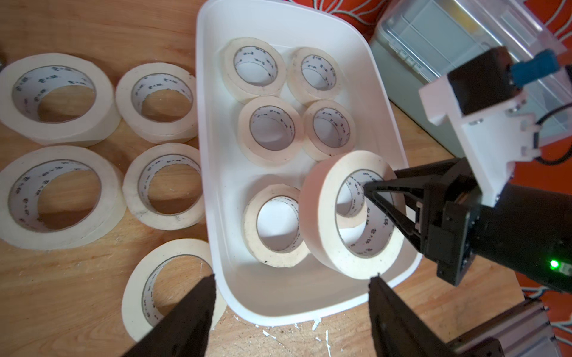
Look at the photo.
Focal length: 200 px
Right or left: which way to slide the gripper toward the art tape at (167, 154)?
Left.
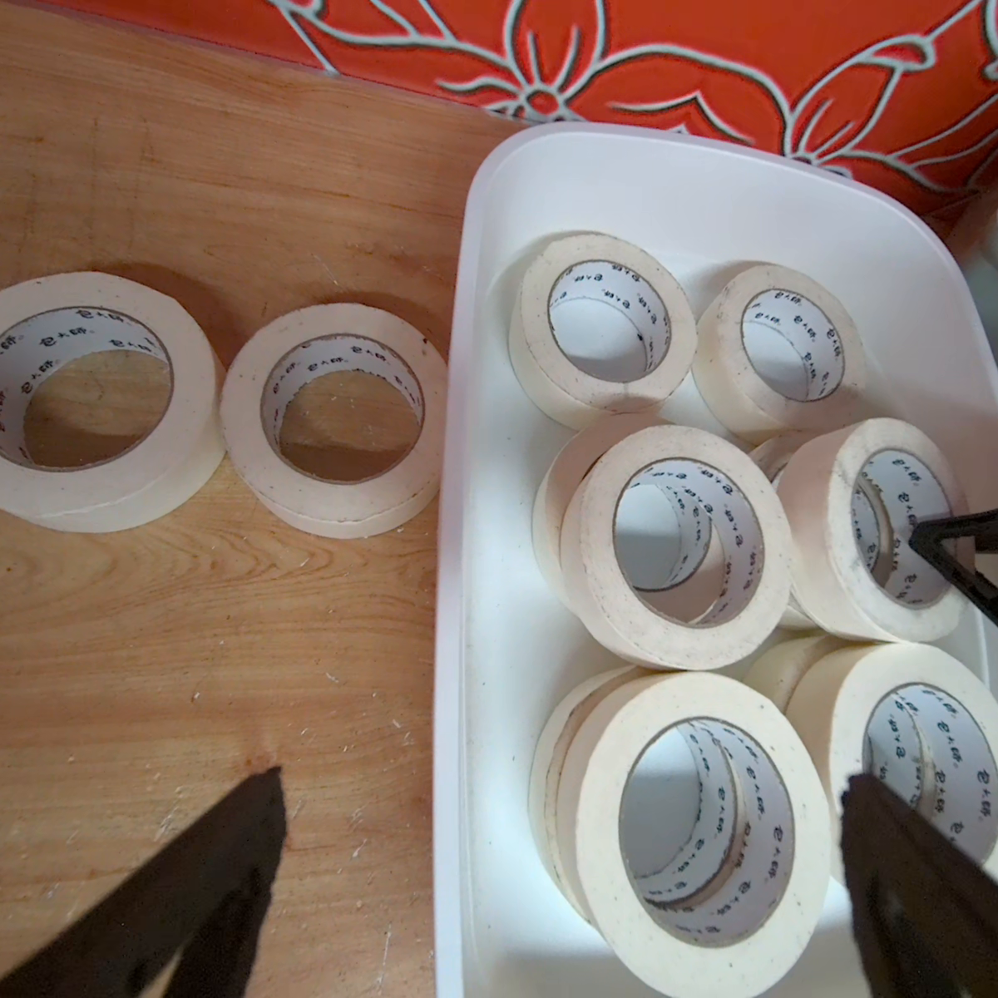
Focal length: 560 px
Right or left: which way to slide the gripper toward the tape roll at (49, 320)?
Left.
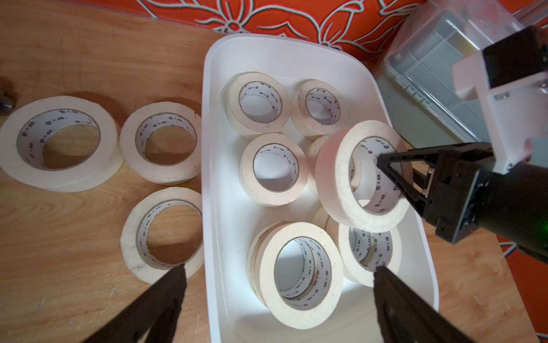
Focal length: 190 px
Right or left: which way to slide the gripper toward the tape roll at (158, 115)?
Left.
